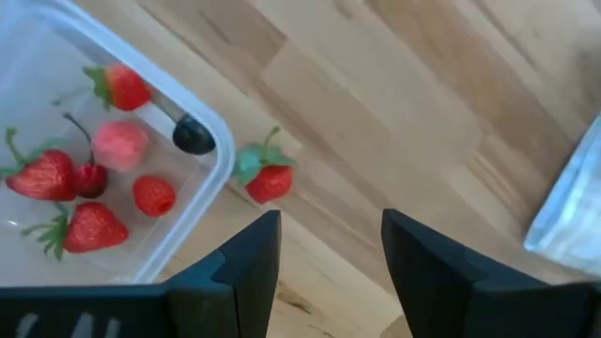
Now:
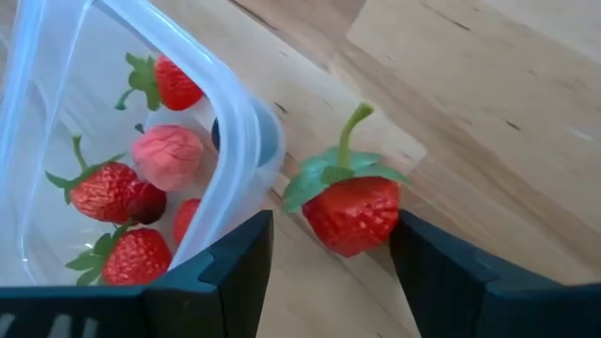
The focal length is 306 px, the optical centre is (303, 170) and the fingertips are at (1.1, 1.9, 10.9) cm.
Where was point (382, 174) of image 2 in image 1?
[286, 163]
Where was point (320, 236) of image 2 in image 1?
[253, 195]
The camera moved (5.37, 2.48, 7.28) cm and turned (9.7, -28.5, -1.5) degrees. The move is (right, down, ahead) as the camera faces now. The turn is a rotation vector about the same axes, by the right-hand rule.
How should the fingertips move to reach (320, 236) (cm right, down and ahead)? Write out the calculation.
Same point in image 1: (253, 195)
Lens distortion: small
With the camera's turn undone = (253, 195) rotated by (-9.7, 28.5, 1.5) degrees = (409, 253)
Disparity in x = 409 - 320 = 89 px
Pixels from centre = 409 - 303 = 106 px
Depth = (focal length · move right - pixels from centre · move ahead) / disparity = (306 · 5.37 - 106 · 7.28) / 89 = (1643.22 - 771.68) / 89 = 871.54 / 89 = 9.8 cm
Right of the camera = (x - centre x) · depth / focal length = (320 - 303) · 9.8 / 306 = 0.5 cm
Down from the camera = (y - centre y) · depth / focal length = (236 - 170) · 9.8 / 306 = 2.1 cm
Offset = (right, down, depth) - fingertips = (0.5, 2.1, 9.8) - (1.1, 1.9, 10.9) = (-0.6, 0.2, -1.1) cm
Between the fingers? yes
